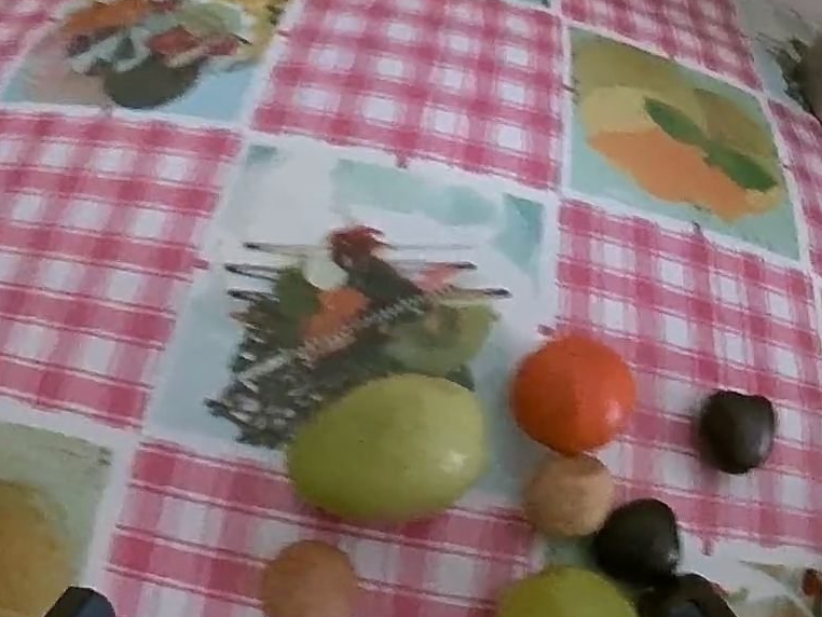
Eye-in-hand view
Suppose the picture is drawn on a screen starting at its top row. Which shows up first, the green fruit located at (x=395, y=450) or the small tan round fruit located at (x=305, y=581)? the green fruit
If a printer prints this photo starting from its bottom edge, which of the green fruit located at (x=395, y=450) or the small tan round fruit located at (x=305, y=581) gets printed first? the small tan round fruit
